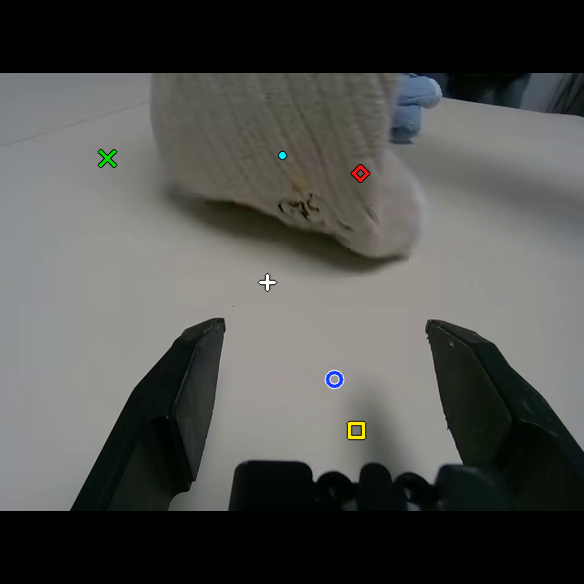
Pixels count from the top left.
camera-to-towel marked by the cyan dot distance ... 20.7 centimeters
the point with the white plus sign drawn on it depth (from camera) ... 21.6 centimeters
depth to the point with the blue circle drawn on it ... 17.0 centimeters
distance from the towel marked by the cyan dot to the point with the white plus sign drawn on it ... 7.4 centimeters
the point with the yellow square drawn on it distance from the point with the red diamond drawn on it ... 13.2 centimeters
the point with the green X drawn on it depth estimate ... 34.0 centimeters
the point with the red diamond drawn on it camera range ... 19.6 centimeters
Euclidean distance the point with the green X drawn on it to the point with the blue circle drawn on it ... 31.3 centimeters
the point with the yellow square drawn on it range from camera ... 15.4 centimeters
